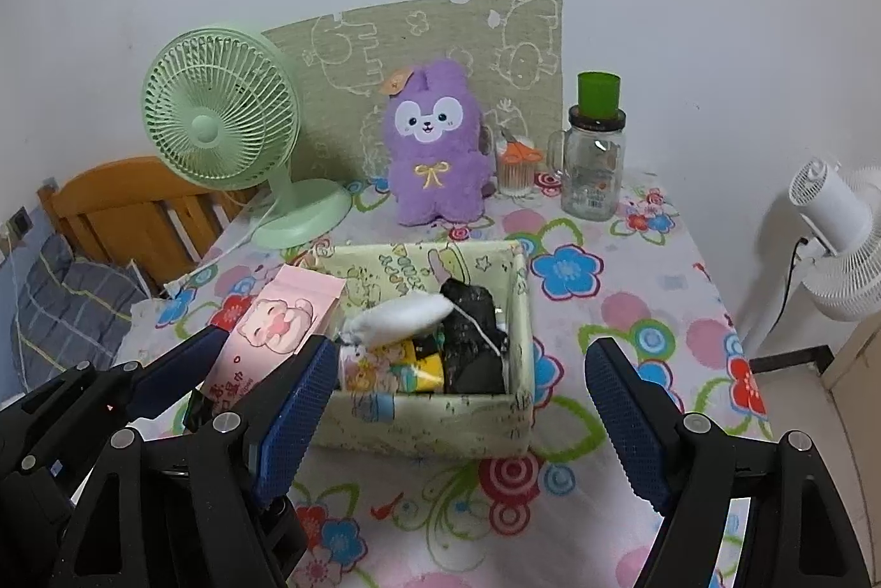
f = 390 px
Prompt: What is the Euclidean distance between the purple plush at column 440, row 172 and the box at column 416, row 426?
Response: 33.4 cm.

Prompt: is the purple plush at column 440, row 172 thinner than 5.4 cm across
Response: No.

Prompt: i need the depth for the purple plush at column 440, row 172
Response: 49.7 cm.

